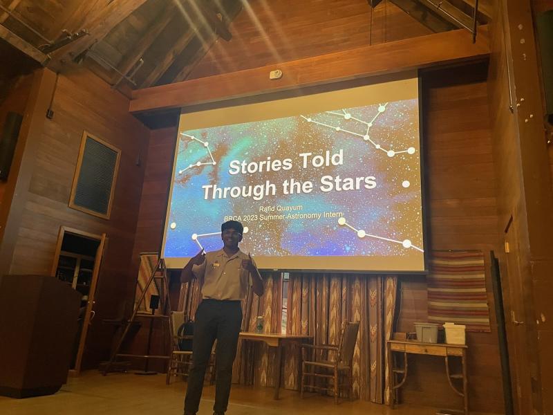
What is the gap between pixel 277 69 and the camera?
5.43 m

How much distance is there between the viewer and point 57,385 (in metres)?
3.60

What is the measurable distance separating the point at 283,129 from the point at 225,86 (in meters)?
1.09

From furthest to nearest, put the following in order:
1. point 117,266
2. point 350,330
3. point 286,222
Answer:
point 117,266 → point 286,222 → point 350,330

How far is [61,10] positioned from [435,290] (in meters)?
5.10

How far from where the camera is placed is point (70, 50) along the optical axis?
4.93 metres

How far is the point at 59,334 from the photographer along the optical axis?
11.9 ft

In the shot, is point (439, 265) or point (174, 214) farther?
point (174, 214)

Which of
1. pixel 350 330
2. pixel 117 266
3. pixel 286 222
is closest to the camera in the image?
pixel 350 330

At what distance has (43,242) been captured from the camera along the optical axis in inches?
186

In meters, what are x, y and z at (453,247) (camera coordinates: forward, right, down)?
(4.50, 1.87, 0.43)

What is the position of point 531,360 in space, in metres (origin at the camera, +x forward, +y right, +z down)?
(2.77, 1.67, 1.00)

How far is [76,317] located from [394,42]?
14.6 feet

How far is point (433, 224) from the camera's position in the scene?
4625mm

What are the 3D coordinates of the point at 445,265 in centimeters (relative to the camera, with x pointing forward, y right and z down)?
(444, 177, 61)

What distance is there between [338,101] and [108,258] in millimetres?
3619

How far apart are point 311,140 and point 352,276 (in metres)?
1.68

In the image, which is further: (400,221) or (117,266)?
(117,266)

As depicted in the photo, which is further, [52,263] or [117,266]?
[117,266]

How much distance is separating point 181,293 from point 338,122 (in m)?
2.90

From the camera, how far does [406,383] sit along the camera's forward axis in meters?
4.29

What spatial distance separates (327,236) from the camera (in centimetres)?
468

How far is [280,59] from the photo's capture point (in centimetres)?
603
